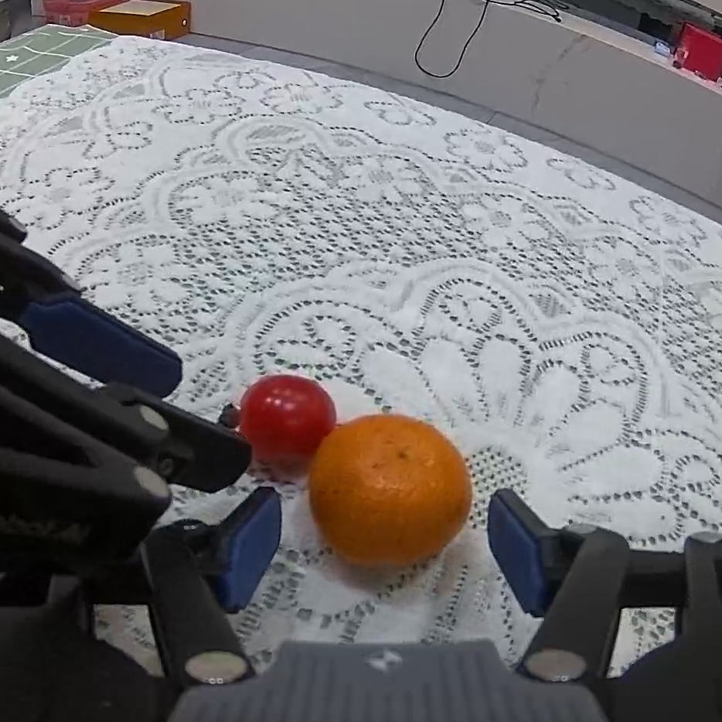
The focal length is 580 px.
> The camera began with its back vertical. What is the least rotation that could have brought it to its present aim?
47°
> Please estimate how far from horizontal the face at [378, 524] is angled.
50°
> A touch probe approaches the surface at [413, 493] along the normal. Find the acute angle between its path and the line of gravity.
22°
